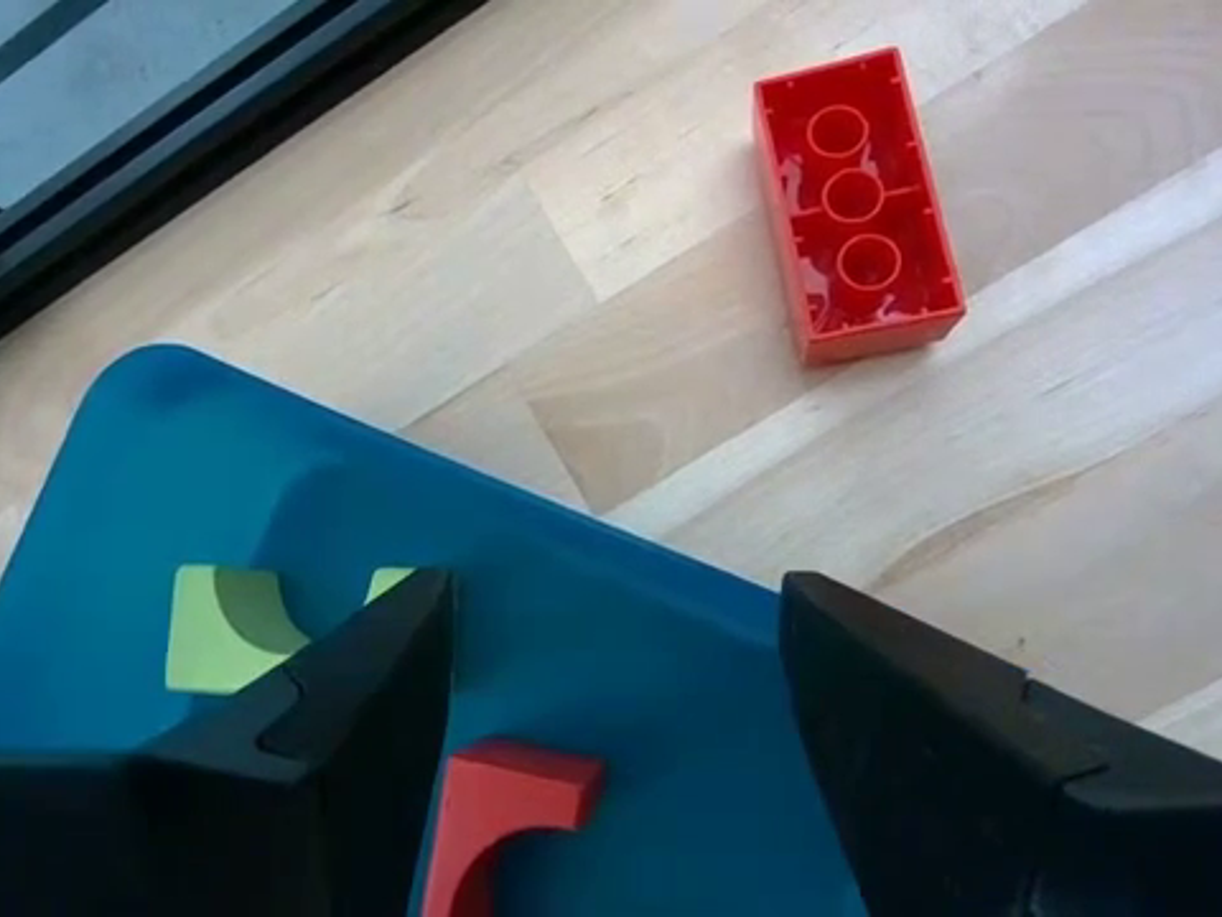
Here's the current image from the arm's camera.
> Moving the red block seen at column 861, row 243 only sideways to close the gap with the green block seen at column 235, row 635, does it go right or left?
A: left
B: right
A
> From the viewpoint of someone looking out from the camera, is the red block seen at column 861, row 243 on their left or right?
A: right
B: left
A
> If this photo were flipped upside down, would the red block seen at column 861, row 243 appear below the green block seen at column 235, row 635?
A: yes
B: no
A
